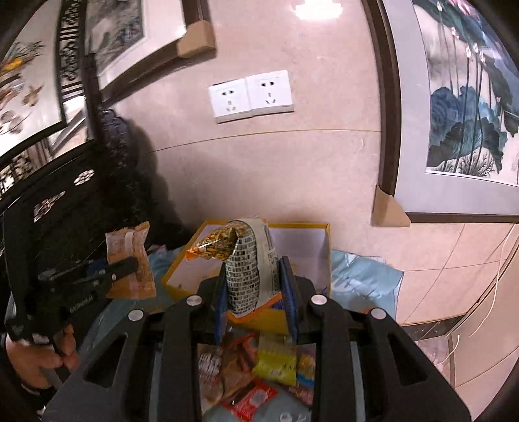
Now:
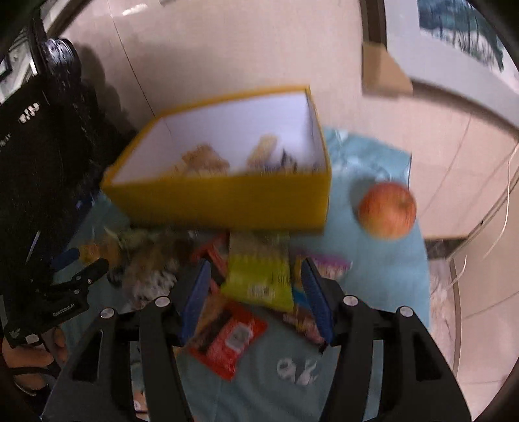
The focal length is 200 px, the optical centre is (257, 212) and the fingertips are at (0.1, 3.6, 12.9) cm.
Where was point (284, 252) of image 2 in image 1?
[294, 351]
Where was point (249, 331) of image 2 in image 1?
[266, 394]
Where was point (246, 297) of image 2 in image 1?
[267, 375]
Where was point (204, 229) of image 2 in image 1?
[240, 327]
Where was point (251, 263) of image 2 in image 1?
[272, 355]
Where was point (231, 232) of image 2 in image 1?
[260, 333]
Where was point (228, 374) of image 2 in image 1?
[248, 419]
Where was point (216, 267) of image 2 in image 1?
[247, 354]
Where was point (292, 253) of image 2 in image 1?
[299, 352]
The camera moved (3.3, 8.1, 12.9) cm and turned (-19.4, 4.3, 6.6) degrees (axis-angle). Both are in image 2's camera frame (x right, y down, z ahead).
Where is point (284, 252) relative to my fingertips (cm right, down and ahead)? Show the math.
Match in image 1: (294, 351)
Lens distortion: too large to triangulate
Depth: about 23.6 cm
Right of the camera = (x - centre x) * depth / focal length = (284 - 257) * 23.6 / 200 = 3.2 cm
Down from the camera = (y - centre y) * depth / focal length = (252 - 212) * 23.6 / 200 = 4.7 cm
From the fingertips = (right, down, depth) - fingertips = (3.2, 4.7, 23.6) - (0.1, 3.6, 12.9) = (3.1, 1.1, 10.7) cm
If I closed now, would that point be between the fingertips? no
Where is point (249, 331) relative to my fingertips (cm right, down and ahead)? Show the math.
Match in image 1: (266, 394)
Lens distortion: too large to triangulate
Depth: about 18.8 cm
Right of the camera: about -0.8 cm
Down from the camera: about 12.8 cm
From the fingertips = (right, down, depth) - fingertips = (-0.8, 12.8, 18.8) - (0.1, 3.6, 12.9) = (-0.9, 9.2, 5.9) cm
If I closed now, would that point be between the fingertips? no
